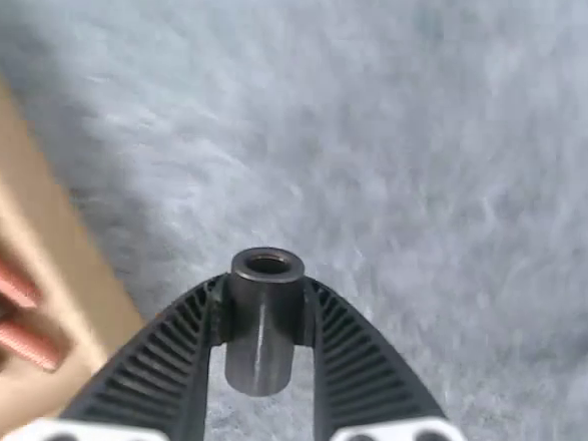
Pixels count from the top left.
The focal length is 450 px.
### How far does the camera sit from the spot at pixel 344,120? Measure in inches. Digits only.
6.5

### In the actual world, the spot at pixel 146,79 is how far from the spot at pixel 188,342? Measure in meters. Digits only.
0.110

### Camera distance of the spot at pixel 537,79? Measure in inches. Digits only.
6.3

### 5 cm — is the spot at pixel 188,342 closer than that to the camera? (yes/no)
No

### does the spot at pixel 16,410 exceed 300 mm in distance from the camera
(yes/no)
No

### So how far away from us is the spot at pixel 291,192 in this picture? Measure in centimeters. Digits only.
17.0

